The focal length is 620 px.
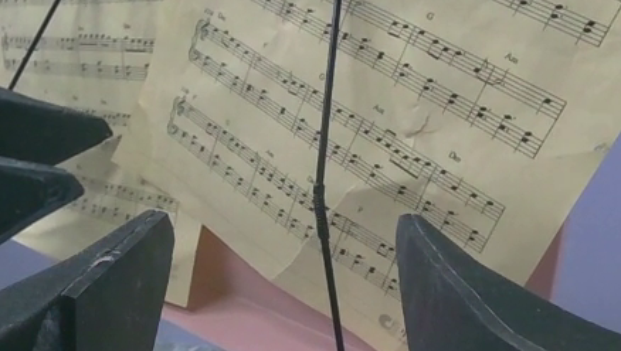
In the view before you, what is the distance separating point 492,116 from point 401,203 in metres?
0.050

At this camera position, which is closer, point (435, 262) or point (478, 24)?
point (435, 262)

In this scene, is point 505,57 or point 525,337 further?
point 505,57

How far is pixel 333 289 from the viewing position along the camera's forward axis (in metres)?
0.236

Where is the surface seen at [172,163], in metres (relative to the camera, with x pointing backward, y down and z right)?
(-0.319, -0.006, -0.072)

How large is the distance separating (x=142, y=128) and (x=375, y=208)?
0.478ft

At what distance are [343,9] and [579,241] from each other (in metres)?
0.610

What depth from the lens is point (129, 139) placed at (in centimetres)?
33.7

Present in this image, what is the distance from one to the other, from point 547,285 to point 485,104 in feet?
0.227

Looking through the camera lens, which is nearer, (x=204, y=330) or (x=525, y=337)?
(x=525, y=337)

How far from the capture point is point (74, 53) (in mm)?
355

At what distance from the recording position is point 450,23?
219 mm

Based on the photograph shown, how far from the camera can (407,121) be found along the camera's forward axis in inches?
9.22

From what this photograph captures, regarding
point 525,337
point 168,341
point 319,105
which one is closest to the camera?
point 525,337

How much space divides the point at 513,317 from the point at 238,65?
218mm

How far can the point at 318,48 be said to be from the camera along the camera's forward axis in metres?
0.254

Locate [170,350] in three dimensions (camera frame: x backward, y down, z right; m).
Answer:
(-0.976, 0.275, -0.220)

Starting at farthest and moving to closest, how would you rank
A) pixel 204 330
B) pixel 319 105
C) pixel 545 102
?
pixel 204 330, pixel 319 105, pixel 545 102

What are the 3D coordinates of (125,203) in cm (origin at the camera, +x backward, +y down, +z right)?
(-34.7, 1.5, -10.4)

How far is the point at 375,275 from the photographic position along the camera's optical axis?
260 millimetres

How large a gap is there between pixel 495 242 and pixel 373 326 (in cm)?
7.5

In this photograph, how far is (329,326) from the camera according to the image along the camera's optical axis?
0.291 m

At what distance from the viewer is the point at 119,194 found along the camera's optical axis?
349 millimetres
